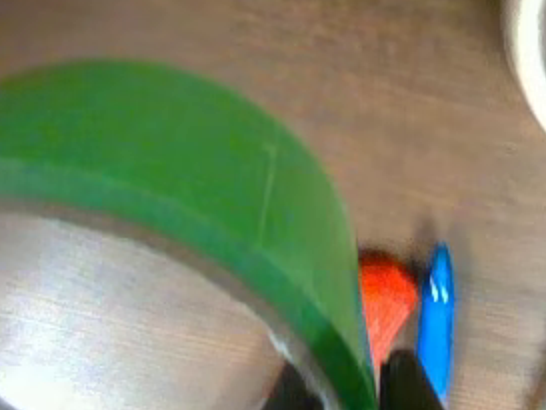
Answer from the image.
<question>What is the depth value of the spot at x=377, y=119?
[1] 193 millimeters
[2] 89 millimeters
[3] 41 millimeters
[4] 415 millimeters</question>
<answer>1</answer>
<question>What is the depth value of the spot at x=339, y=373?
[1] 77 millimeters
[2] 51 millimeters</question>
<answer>1</answer>
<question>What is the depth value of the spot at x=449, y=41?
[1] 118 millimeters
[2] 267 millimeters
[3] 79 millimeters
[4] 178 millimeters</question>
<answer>4</answer>
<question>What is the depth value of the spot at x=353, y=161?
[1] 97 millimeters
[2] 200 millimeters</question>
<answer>2</answer>
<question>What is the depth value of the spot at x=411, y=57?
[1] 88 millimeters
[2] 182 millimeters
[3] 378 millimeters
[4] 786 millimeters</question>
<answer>2</answer>
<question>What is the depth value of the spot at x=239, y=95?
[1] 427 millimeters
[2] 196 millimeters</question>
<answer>2</answer>
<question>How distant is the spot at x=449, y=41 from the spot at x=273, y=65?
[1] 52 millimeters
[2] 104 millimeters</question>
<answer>1</answer>
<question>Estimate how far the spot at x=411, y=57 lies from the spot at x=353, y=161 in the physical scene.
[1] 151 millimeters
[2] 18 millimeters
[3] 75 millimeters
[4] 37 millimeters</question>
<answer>4</answer>
